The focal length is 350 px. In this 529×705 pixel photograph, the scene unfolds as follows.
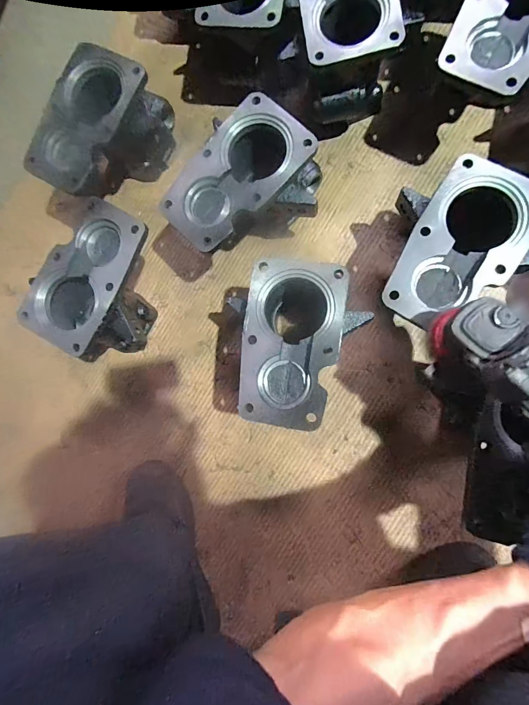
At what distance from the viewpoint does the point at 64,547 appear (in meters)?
0.306

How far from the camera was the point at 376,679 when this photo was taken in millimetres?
225

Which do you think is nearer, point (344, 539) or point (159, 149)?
point (344, 539)

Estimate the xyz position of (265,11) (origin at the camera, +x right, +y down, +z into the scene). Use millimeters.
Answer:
(1, -419, 436)

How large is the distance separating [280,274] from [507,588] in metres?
0.334

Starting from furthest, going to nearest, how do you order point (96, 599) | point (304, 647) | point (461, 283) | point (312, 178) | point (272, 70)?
point (272, 70) → point (312, 178) → point (461, 283) → point (96, 599) → point (304, 647)

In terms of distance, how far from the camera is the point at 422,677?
231mm

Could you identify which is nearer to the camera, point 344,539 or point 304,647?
point 304,647

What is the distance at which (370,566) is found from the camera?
479mm

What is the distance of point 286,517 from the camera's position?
509 mm

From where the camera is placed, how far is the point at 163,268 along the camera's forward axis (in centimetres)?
56.0

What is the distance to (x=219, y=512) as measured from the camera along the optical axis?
1.701ft

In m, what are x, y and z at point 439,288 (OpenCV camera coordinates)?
(0.194, -0.070, 0.392)

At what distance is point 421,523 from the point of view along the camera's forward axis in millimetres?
478

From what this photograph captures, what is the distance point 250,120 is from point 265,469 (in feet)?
1.498

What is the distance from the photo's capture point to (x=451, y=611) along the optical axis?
244mm

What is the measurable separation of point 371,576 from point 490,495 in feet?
0.703

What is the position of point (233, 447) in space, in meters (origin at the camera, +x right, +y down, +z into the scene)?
(-0.045, 0.140, 0.523)

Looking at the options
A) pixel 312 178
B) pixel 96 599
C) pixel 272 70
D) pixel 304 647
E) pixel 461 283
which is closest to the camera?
pixel 304 647

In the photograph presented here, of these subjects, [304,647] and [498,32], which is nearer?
[304,647]

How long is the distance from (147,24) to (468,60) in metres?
0.510

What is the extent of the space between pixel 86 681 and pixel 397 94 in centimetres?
78.8

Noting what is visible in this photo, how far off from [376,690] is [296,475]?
29.0 cm
